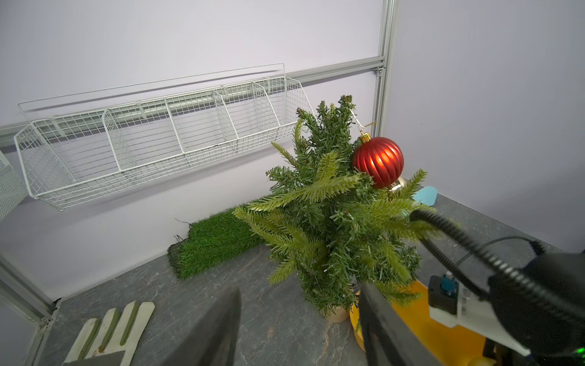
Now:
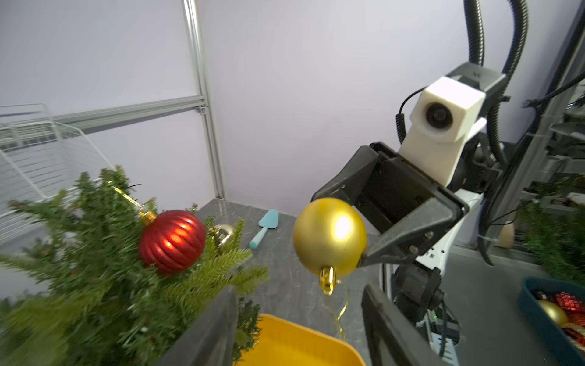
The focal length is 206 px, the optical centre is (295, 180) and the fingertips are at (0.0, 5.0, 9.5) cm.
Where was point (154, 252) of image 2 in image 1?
[367, 163]
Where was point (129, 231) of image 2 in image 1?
[345, 147]
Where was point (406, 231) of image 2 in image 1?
out of view
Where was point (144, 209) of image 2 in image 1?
[364, 130]
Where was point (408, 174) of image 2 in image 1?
out of view
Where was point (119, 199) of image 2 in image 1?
[350, 119]
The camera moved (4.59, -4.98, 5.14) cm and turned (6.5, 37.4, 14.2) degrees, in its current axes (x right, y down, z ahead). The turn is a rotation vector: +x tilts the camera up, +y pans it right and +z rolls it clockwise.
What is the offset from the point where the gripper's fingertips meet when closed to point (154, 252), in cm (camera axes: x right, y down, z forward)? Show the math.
Same point in image 1: (367, 163)
Lens distortion: small
With the camera's turn undone = (367, 163) rotated by (-6.5, -37.4, -14.2) degrees = (225, 187)
Parallax in x = 225 - 154 = 71 px
Pixels from centre = 225 - 295 = -70 px
Depth = (focal length * move right - pixels from centre * move ahead) / parallax = (206 * 4.59 - (-70) * 5.14) / 71 = (945.54 - (-359.8)) / 71 = 1305.34 / 71 = 18.4 cm
Right of the camera ≈ -12.6 cm
Down from the camera ≈ 6.1 cm
Offset = (right, down, depth) - fingertips = (-12.6, 6.1, 18.4) - (0.0, 5.0, 9.5) = (-12.6, 1.1, 8.9) cm
Between the fingers? no
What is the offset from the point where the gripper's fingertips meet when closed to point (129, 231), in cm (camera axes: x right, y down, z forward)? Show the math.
Same point in image 1: (345, 147)
Lens distortion: small
With the camera's turn undone = (345, 147) rotated by (-6.5, -37.4, -14.2) degrees = (198, 176)
Parallax in x = 198 - 129 = 69 px
Pixels from centre = 198 - 295 = -97 px
Depth = (focal length * move right - pixels from centre * move ahead) / parallax = (206 * 4.59 - (-97) * 5.14) / 69 = (945.54 - (-498.58)) / 69 = 1444.12 / 69 = 20.9 cm
Right of the camera ≈ -16.9 cm
Down from the camera ≈ 4.8 cm
Offset = (right, down, depth) - fingertips = (-16.9, 4.8, 20.9) - (0.0, 5.0, 9.5) = (-16.9, -0.2, 11.4) cm
Between the fingers? no
